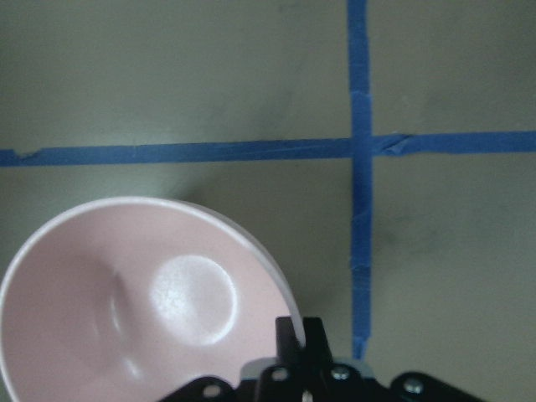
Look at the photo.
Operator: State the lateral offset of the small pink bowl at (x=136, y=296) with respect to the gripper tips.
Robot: 76 mm to the left
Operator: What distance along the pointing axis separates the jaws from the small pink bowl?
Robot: 25 mm
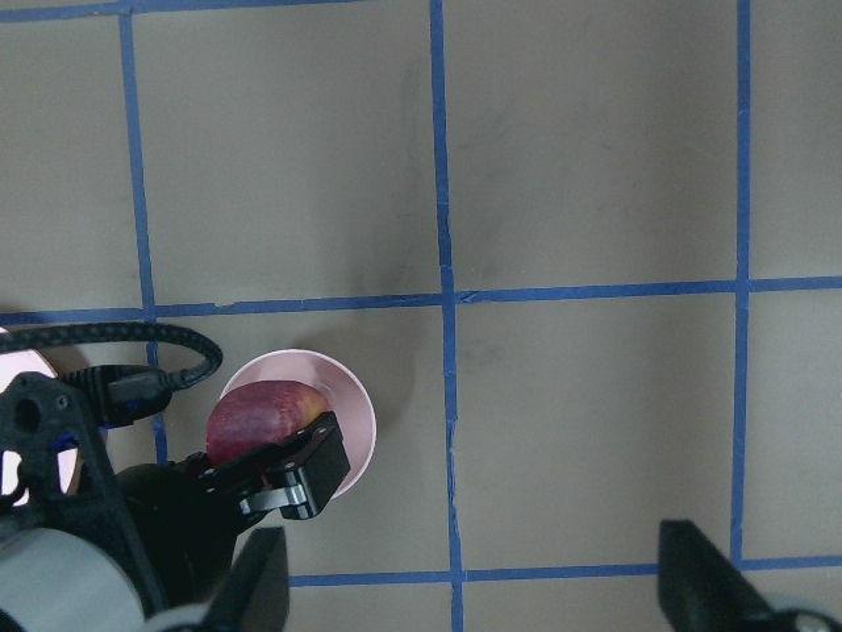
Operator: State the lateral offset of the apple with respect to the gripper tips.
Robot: 112 mm to the left
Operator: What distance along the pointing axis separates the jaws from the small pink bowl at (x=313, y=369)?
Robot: 305 mm
